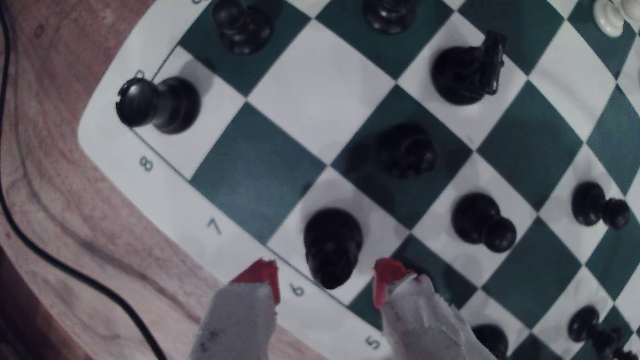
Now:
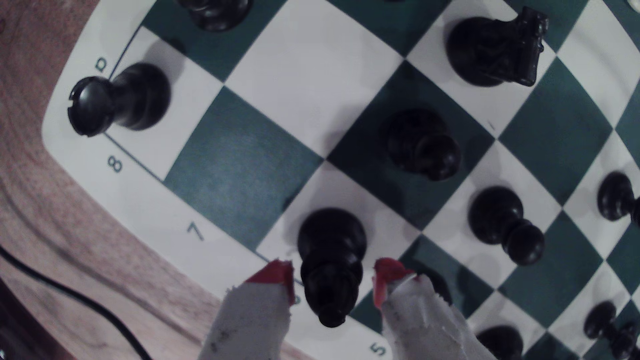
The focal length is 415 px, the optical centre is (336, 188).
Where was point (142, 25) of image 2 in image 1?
[178, 45]
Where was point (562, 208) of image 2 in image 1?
[538, 214]
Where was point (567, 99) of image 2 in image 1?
[539, 116]
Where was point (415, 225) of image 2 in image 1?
[405, 225]
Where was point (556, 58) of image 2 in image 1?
[527, 80]
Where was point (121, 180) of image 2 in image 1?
[151, 178]
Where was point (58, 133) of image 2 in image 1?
[94, 133]
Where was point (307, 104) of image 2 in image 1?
[315, 119]
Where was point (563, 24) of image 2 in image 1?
[535, 51]
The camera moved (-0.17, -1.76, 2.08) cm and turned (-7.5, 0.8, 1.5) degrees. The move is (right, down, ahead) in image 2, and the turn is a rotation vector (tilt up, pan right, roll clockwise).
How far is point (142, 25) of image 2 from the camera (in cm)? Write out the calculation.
Same point in image 1: (178, 45)
Lens distortion: too large to triangulate
Depth by eye ≈ 10.5 cm
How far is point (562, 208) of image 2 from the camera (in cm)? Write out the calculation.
Same point in image 1: (538, 214)
Lens distortion: too large to triangulate
Depth by eye ≈ 12.1 cm
